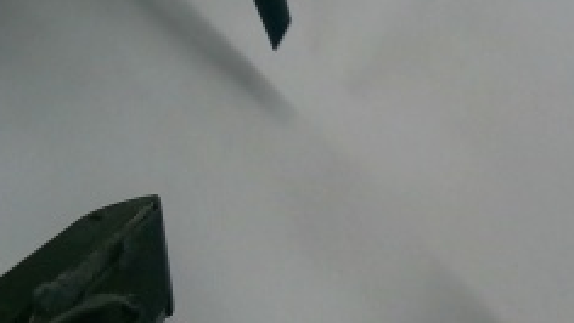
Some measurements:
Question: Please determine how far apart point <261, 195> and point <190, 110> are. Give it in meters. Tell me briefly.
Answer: Point <261, 195> and point <190, 110> are 0.051 meters apart.

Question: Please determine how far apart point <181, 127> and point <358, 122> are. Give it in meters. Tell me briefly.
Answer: Point <181, 127> and point <358, 122> are 0.070 meters apart.

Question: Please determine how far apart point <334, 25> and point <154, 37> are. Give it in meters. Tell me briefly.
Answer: Point <334, 25> and point <154, 37> are 0.079 meters apart.

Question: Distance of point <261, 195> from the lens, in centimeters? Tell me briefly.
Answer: The depth of point <261, 195> is 19.2 centimeters.

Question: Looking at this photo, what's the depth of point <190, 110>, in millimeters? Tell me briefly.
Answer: Point <190, 110> lies at roughly 219 millimeters from the camera.

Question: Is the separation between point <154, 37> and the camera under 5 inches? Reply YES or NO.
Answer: NO

